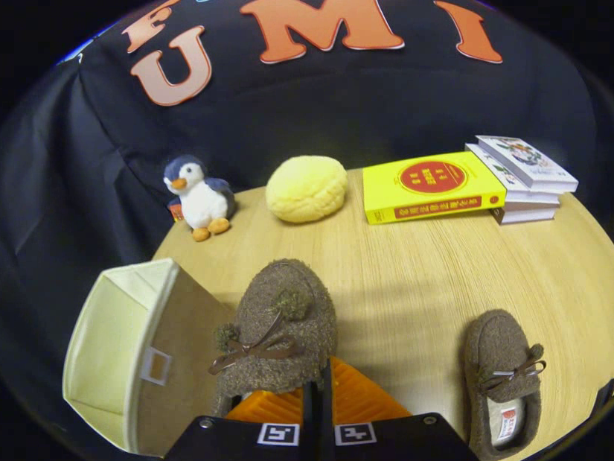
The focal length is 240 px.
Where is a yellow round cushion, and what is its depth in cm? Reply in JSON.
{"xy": [306, 188], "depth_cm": 41.7}
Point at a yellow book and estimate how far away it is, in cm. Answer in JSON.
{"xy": [432, 185], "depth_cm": 39.0}
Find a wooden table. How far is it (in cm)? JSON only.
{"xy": [416, 281], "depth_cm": 33.4}
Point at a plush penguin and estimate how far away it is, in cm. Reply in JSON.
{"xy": [198, 197], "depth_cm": 50.0}
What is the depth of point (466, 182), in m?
0.362
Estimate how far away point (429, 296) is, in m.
0.312
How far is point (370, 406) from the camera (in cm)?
8.4
